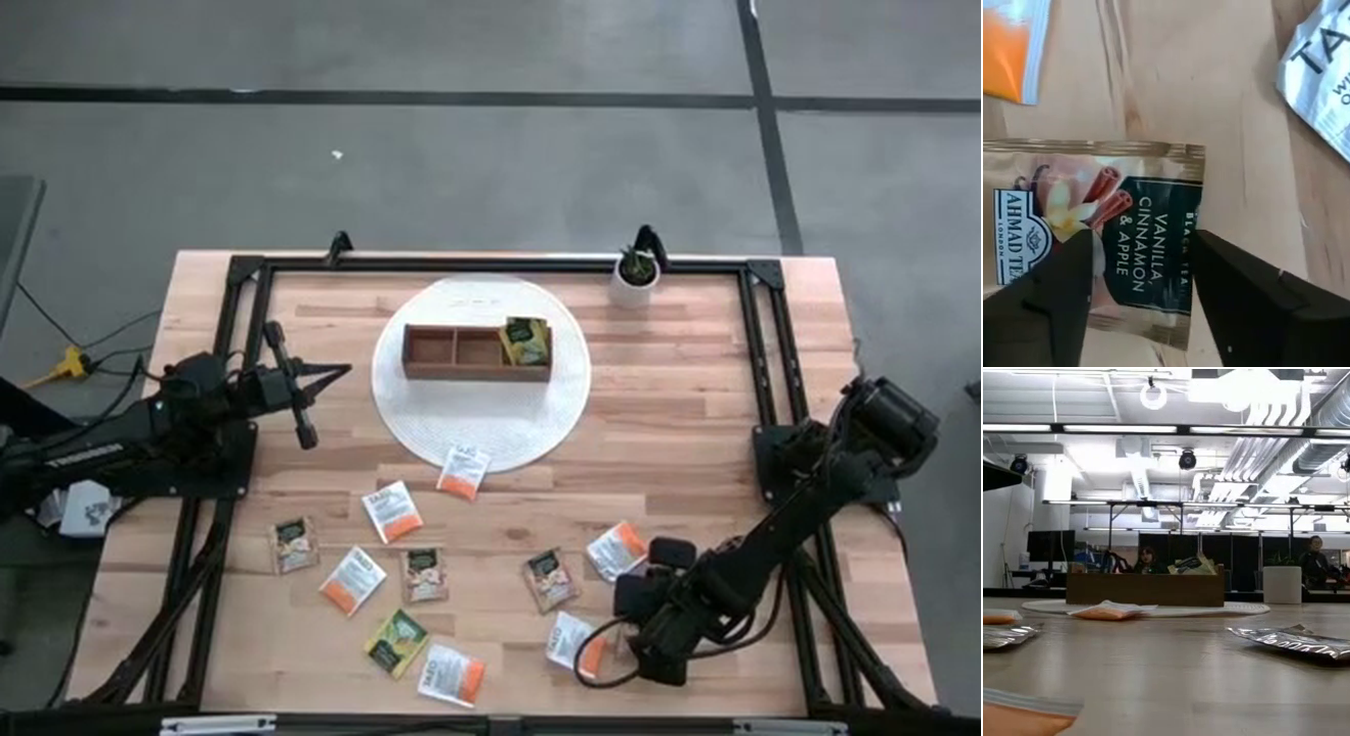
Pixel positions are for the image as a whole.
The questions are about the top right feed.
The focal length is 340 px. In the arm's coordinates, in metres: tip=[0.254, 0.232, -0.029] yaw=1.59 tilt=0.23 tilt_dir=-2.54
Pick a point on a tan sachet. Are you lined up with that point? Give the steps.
Tan sachet: pixel (1039, 205)
Going straight down, the gripper lands at: (1150, 243)
Offset right in the image ≈ -0.034 m
Offset up in the image ≈ 0.014 m
Image right, in the arm's axes = (cos(yaw), sin(yaw)) = (cos(1.59), sin(1.59)) = (-0.019, 1.000)
Image up, in the arm's axes = (-sin(yaw), cos(yaw)) = (-1.000, -0.019)
Move = offset right × image right + offset up × image up = -0.034 × (-0.019, 1.000) + 0.014 × (-1.000, -0.019) = (-0.013, -0.034) m
Goal = tip + move = (0.254, 0.232) + (-0.013, -0.034) = (0.241, 0.198) m
Distance to move = √((-0.013)² + (-0.034)²) = 0.036 m
Lined up (within 0.02 m)? 0.036 ≥ 0.02, so no
